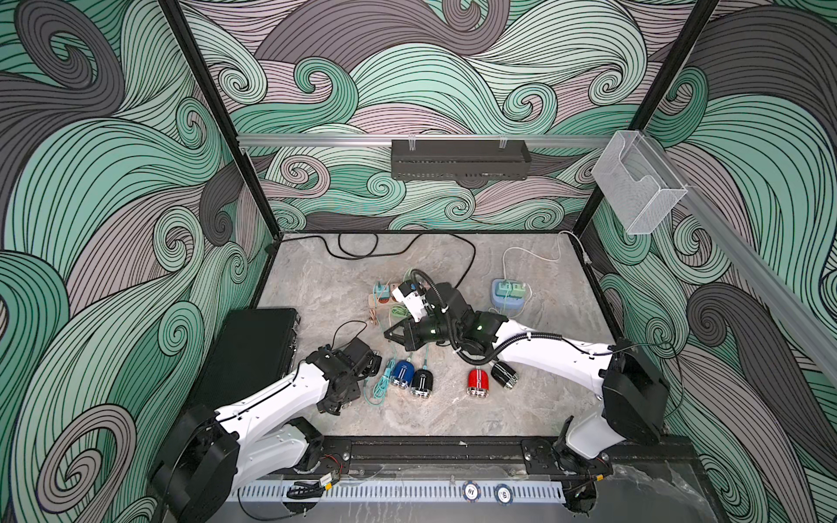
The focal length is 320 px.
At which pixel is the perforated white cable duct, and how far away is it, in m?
(444, 491), 0.713 m
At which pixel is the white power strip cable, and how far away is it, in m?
(588, 259), 1.189 m
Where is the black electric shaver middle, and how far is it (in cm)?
(423, 383), 83.5 cm
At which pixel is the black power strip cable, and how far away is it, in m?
(360, 245), 1.203 m
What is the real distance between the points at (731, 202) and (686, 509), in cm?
67.4
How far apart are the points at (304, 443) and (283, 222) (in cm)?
85.4
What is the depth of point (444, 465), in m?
0.742
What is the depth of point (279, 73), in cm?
83.6
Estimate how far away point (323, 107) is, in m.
0.917
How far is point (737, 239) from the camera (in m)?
0.648
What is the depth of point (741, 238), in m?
0.650
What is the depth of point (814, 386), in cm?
54.1
